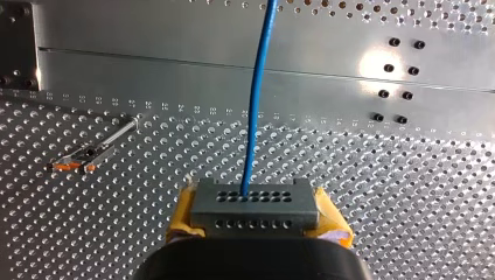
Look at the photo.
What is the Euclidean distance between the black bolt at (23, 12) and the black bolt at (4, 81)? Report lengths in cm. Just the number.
8.5
